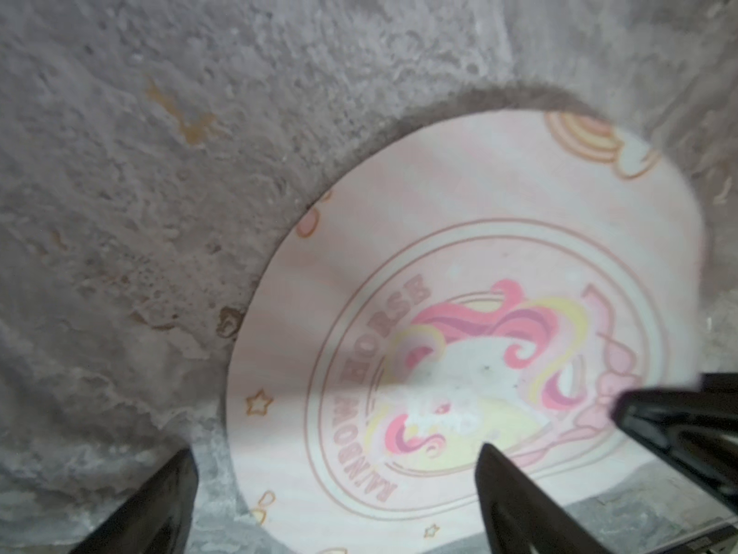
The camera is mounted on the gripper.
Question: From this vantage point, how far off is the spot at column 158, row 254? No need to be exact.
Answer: about 7 cm

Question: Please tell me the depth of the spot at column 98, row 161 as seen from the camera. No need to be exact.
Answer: about 6 cm

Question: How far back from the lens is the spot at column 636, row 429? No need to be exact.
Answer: about 17 cm

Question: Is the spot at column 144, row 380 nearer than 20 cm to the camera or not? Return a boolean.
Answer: true

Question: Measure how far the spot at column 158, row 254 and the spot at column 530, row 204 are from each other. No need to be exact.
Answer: about 11 cm

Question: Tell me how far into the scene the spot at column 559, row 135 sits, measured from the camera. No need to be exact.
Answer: about 11 cm

